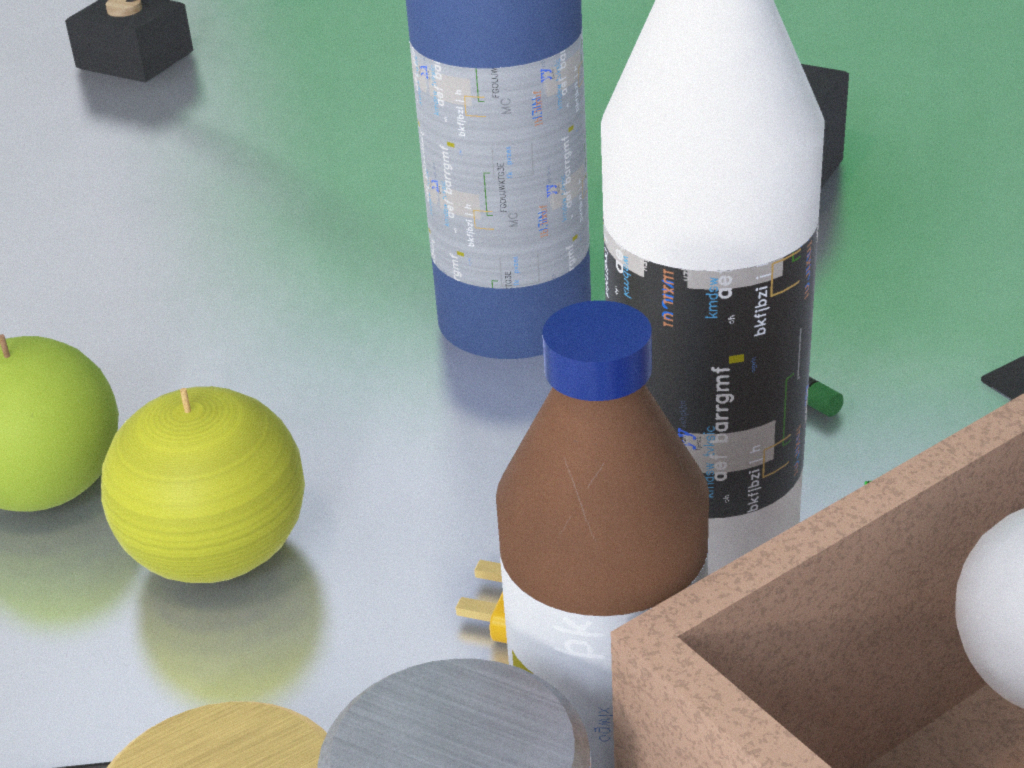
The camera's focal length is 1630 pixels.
closer to viewer the spot at pixel 671,327 vs the bottle located at 595,510 ... The bottle located at 595,510
distance camera to the spot at pixel 462,597 ... 0.63 m
the spot at pixel 92,674 camera distance ... 0.62 m
range to the spot at pixel 758,304 ... 0.56 m
distance between the bottle located at 595,510 and the spot at pixel 462,597 ... 0.19 m
the spot at pixel 581,283 distance from viewpoint ... 0.77 m
camera range to the spot at pixel 574,288 ... 0.77 m
